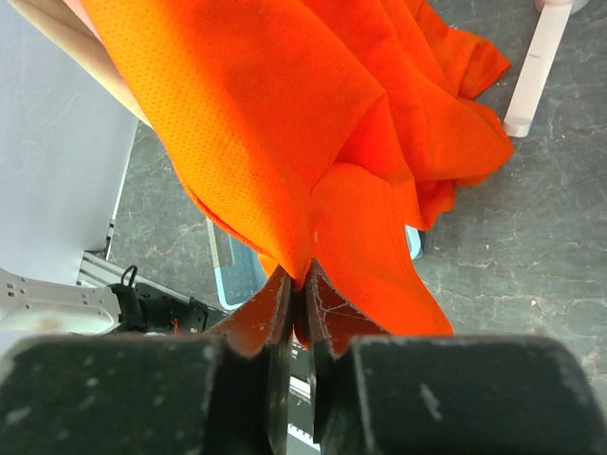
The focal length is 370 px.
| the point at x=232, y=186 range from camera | 5.1in. |
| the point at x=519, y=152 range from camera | 17.6in. |
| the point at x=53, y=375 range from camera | 1.3in. |
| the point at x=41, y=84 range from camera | 28.3in. |
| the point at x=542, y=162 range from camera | 17.1in. |
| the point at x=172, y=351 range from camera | 1.3in. |
